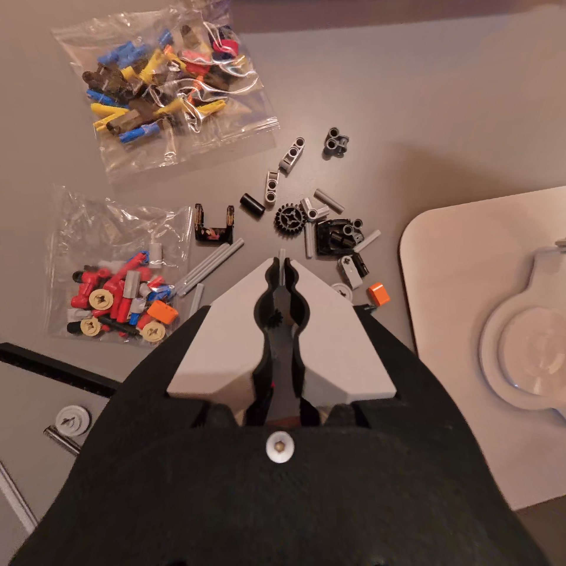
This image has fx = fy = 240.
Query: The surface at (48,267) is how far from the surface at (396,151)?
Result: roughly 246 mm
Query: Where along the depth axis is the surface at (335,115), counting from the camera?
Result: About 167 mm from the camera.
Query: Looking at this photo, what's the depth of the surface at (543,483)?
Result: Roughly 176 mm.
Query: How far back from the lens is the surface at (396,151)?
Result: Depth: 171 mm.
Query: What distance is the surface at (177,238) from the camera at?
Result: About 151 mm.
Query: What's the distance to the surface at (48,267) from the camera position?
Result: 150 mm.
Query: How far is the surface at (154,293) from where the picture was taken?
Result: Maybe 149 mm.
